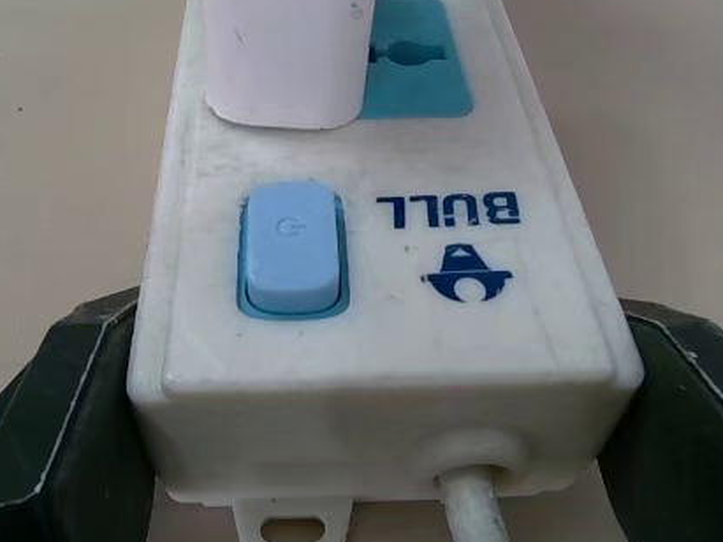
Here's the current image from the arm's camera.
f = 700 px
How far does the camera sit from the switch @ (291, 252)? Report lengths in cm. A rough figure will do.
Approximately 8 cm.
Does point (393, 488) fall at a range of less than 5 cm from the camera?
No
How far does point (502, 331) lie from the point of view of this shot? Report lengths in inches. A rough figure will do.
Its depth is about 3 in.
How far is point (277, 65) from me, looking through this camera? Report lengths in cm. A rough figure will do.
Roughly 9 cm from the viewpoint.
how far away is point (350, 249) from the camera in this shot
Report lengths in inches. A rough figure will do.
It's about 3 in away.
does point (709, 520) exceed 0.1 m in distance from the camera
No
